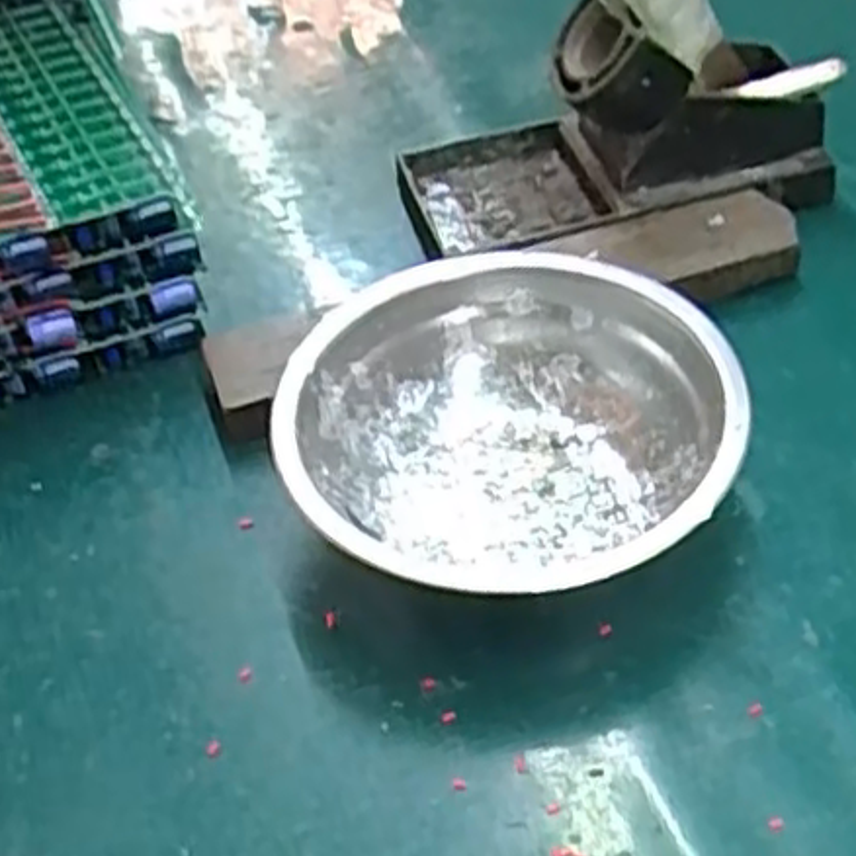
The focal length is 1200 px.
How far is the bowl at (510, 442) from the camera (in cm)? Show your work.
Endpoints: (268, 427), (751, 427)
True size ≈ 14.1 cm
Size in pixels = 751 − 268 = 483 px
Depth = focal length × true size / size in pixels = 1200 × 14.1 / 483 = 35.0 cm
